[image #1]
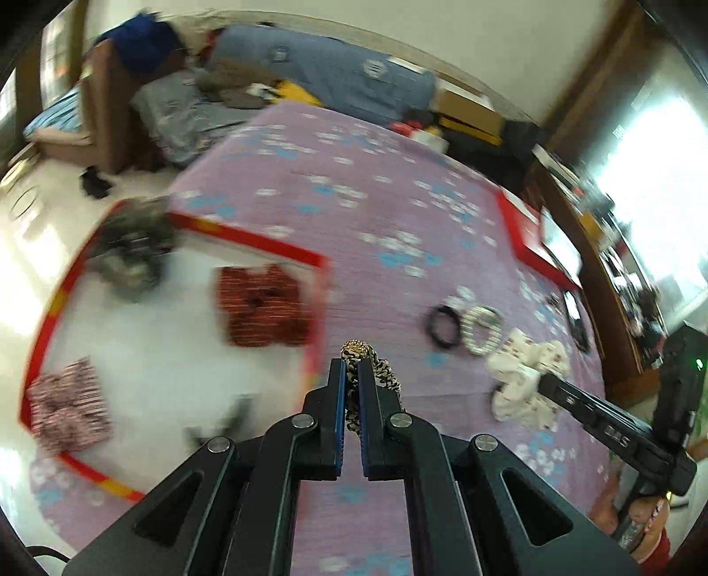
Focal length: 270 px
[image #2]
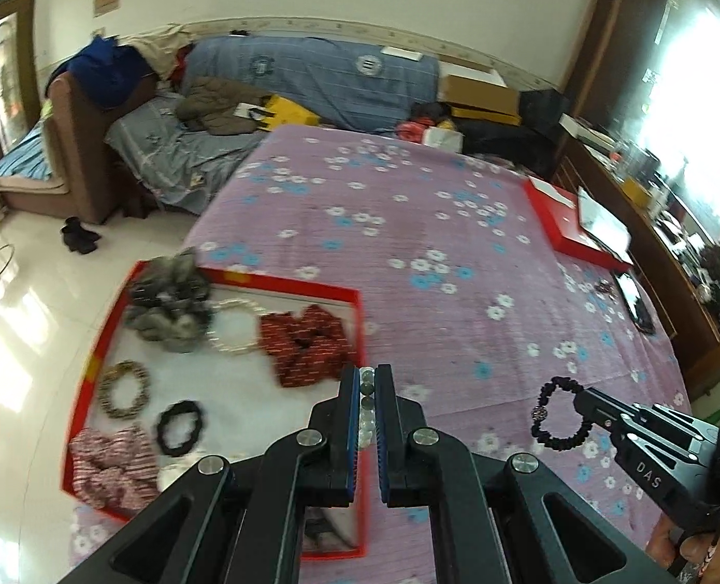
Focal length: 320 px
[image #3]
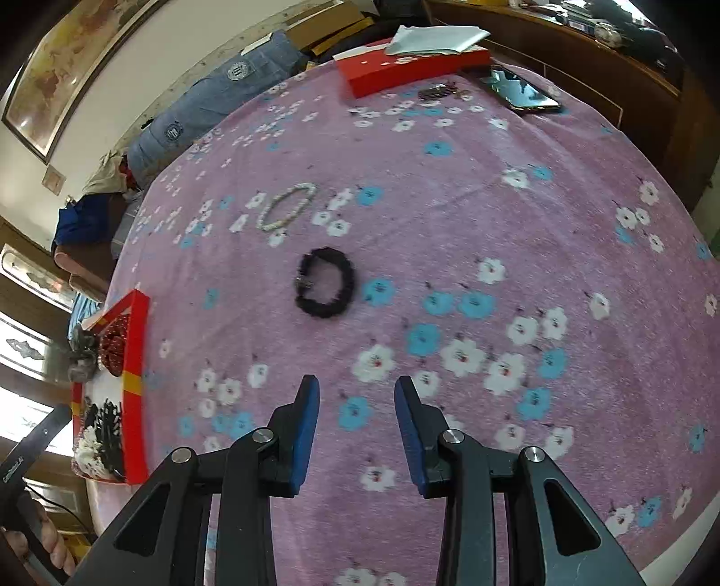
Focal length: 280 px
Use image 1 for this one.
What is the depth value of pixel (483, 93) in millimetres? 1243
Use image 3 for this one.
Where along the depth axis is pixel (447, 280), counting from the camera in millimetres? 179
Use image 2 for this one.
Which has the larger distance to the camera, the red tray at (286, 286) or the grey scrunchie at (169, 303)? red tray
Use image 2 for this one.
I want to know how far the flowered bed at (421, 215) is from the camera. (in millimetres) 508
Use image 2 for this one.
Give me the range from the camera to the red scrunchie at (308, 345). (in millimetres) 286
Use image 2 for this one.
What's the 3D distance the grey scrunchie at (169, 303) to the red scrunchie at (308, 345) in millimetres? 140
